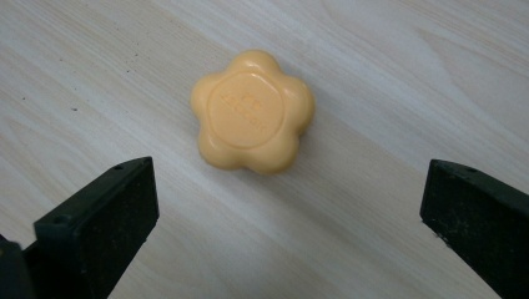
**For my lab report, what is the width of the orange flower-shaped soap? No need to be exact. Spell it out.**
six centimetres

